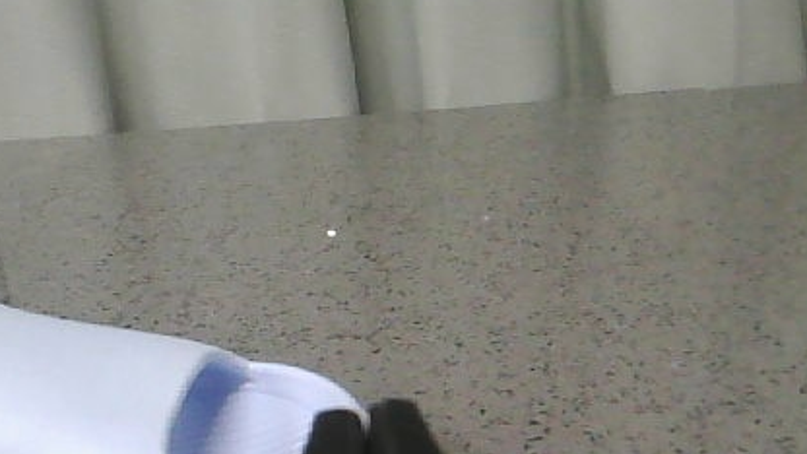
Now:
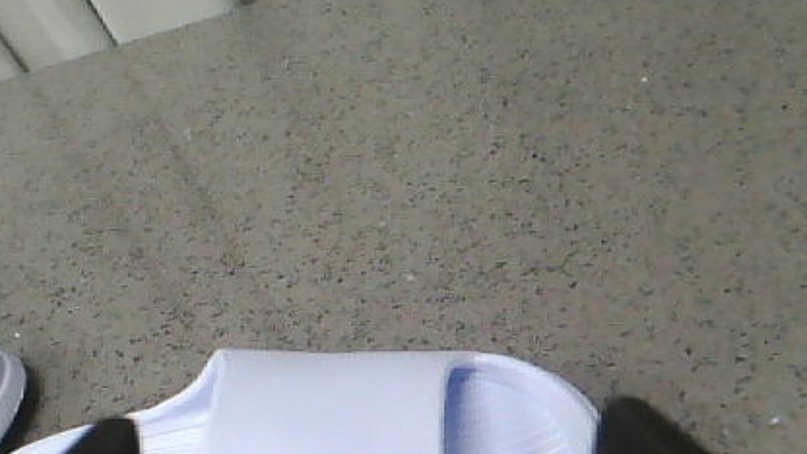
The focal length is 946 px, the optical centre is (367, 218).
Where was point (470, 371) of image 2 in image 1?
[241, 381]
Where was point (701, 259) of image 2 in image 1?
[512, 343]
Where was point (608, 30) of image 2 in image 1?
[461, 184]
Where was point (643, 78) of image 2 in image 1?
[485, 217]
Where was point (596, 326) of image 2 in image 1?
[391, 385]
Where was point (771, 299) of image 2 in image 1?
[576, 379]
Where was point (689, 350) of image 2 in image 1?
[483, 410]
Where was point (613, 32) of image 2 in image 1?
[466, 185]
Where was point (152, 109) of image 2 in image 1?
out of view
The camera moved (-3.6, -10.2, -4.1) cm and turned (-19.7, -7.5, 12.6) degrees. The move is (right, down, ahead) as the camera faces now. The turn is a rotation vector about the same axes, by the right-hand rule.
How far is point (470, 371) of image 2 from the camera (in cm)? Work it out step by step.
In image 1: (241, 381)
Lens distortion: small
Corrected for the turn = (241, 381) rotated by (19.7, 7.5, -12.6) degrees = (368, 64)
Disparity in y = 64 − 371 = -307 px
Pixels from centre = 64 − 218 = -154 px
Depth = (focal length × move down − pixels from centre × move ahead) ÷ disparity = (946 × (-10.2) − (-154) × (-4.1)) ÷ (-307) = (-9649.2 − 631.4) ÷ (-307) = -10280.6 ÷ (-307) = 33.5 cm
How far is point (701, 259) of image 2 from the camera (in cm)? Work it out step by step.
In image 1: (512, 343)
Lens distortion: small
Corrected for the turn = (512, 343) rotated by (19.7, 7.5, -12.6) degrees = (635, -36)
Disparity in y = -36 − 259 = -295 px
Pixels from centre = -36 − 218 = -254 px
Depth = (focal length × move down − pixels from centre × move ahead) ÷ disparity = (946 × (-10.2) − (-254) × (-4.1)) ÷ (-295) = (-9649.2 − 1041.4) ÷ (-295) = -10690.6 ÷ (-295) = 36.2 cm
